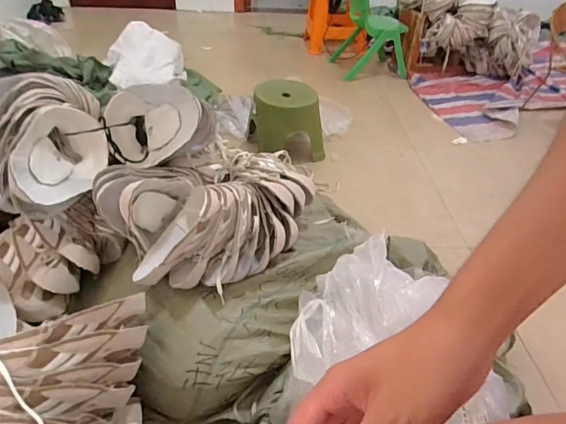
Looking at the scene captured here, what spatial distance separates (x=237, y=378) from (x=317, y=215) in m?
0.454

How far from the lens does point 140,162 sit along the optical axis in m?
0.972

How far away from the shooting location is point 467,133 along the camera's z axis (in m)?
1.848

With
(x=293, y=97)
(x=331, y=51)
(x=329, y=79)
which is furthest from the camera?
(x=331, y=51)

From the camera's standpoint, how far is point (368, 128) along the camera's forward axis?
1875mm

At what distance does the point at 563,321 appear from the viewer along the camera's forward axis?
3.386 ft

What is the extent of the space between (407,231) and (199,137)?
682mm

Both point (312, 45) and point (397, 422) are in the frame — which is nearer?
point (397, 422)

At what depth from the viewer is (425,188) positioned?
4.765 feet

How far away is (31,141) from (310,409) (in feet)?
2.599

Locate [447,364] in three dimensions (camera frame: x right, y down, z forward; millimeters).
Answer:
(94, 87, 239)

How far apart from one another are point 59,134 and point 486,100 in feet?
6.433

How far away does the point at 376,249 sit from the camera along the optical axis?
0.753 meters

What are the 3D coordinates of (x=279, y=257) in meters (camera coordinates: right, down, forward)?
(-0.007, 0.100, 0.919)

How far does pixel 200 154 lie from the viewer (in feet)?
3.415

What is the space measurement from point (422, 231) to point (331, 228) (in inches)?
15.15

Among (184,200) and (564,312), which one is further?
(564,312)

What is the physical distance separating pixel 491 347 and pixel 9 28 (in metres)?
2.430

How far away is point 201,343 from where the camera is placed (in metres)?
0.751

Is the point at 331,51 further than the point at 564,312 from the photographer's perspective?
Yes

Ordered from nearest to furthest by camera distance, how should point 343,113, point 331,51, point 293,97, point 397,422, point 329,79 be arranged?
1. point 397,422
2. point 293,97
3. point 343,113
4. point 329,79
5. point 331,51

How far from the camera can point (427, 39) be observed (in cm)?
233.4

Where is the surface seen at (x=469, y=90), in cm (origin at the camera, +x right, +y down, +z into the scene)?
(106.9, -69.6, 240.8)
